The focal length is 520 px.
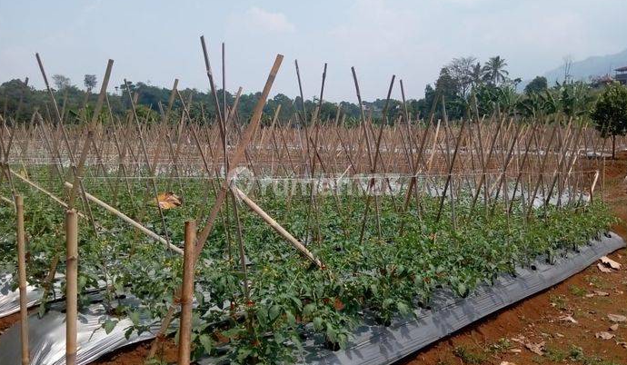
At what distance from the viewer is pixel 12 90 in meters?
17.6

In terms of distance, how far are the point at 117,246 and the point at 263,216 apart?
125 centimetres

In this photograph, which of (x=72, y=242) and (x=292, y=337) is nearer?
(x=72, y=242)

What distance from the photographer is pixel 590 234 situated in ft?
19.1

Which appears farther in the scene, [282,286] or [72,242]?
[282,286]

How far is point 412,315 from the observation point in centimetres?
318

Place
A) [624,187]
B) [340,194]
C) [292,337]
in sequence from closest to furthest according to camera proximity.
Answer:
[292,337] < [340,194] < [624,187]

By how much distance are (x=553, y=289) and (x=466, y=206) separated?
4.64 ft

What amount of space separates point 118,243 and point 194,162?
6.07 m

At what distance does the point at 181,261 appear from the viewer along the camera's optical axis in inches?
110

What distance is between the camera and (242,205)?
516 cm

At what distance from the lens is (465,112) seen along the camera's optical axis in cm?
424

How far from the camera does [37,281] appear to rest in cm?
310

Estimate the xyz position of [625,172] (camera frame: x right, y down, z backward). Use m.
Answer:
(8.91, -0.27, -14.78)

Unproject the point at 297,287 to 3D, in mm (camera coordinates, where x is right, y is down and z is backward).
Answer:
(-80, 525, -2588)

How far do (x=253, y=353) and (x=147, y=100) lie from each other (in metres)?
34.9

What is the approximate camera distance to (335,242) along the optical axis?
3.61 meters

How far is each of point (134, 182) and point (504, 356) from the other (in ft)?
19.5

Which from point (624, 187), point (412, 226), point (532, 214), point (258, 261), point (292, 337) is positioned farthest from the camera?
point (624, 187)

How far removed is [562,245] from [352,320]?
11.5 ft

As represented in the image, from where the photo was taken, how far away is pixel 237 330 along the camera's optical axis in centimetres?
228

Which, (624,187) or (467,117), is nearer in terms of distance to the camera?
(467,117)

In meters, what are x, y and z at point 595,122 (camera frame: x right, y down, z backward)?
(8.93, -1.91, -16.40)
